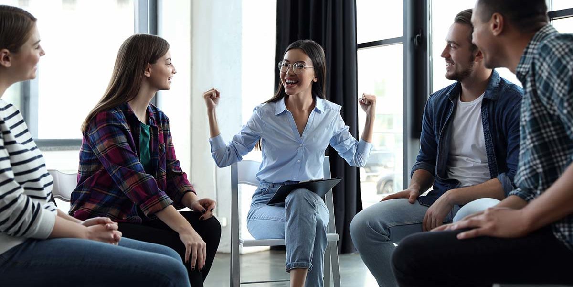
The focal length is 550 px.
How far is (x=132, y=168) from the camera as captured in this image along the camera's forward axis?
1.89 m

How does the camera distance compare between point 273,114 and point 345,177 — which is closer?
point 273,114

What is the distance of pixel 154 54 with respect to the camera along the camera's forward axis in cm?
213

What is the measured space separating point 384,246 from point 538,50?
1.07 metres

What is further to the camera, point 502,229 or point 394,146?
point 394,146

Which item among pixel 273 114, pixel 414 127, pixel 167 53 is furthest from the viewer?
pixel 414 127

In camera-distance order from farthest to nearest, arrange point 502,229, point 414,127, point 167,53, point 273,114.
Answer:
1. point 414,127
2. point 273,114
3. point 167,53
4. point 502,229

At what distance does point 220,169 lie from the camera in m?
4.00

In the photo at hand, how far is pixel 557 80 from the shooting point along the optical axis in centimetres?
115

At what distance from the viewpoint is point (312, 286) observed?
2.12 metres

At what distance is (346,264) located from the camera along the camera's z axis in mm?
3543

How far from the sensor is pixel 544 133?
122cm

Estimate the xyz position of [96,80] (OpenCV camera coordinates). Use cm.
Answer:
(-139, -46, 398)

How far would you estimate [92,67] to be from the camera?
396cm

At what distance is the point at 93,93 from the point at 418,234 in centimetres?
320

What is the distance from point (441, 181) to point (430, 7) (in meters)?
1.66

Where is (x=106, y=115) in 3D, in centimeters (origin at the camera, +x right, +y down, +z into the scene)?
(-64, -10, 193)

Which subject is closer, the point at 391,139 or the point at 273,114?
the point at 273,114

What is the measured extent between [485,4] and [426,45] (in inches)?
84.2

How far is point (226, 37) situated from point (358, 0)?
3.29ft

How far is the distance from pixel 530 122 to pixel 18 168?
125 cm

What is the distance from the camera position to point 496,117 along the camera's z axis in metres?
2.04

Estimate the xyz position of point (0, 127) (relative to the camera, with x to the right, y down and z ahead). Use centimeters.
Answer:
(-72, -4, 137)
